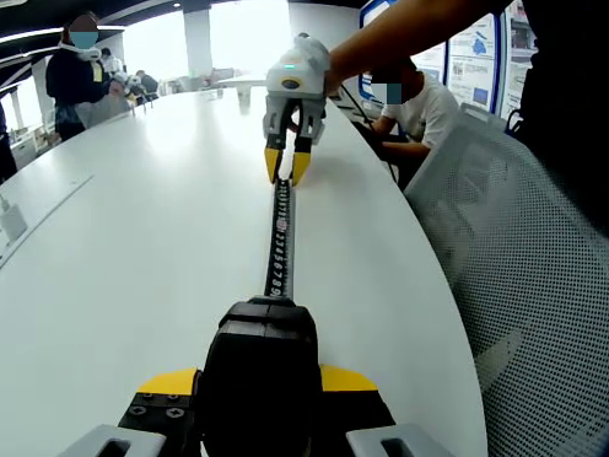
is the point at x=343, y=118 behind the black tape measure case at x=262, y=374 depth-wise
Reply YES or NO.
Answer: YES
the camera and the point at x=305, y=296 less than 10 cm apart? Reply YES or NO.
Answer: NO
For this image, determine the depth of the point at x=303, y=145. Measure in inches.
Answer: 13.6
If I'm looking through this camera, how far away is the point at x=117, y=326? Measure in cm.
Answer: 16.4
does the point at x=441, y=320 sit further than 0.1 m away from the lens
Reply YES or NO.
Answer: YES
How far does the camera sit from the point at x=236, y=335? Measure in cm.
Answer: 8.2
